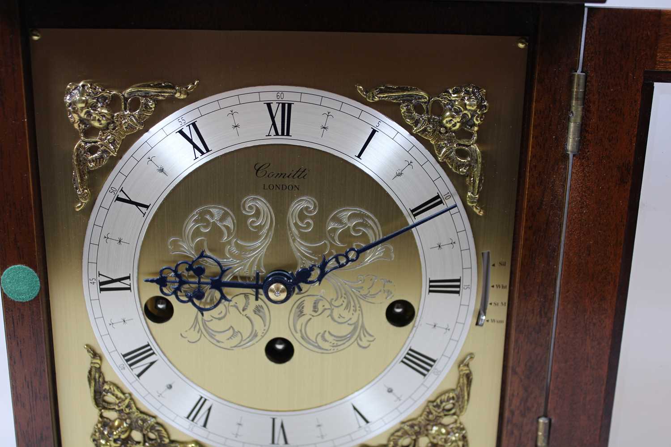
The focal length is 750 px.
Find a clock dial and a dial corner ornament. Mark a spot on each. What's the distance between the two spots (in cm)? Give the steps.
Clock dial: pixel (265, 226), depth ≈ 28.2 cm
Dial corner ornament: pixel (108, 122), depth ≈ 27.4 cm
Offset across the image ≈ 6.8 cm
Depth offset = 28.2 − 27.4 = 0.8 cm
Distance = √(offset across the image² + depth offset²) = √(6.8² + 0.8²) = 6.8 cm
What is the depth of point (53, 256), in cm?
28.4
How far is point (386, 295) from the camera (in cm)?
28.6
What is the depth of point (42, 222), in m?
0.28
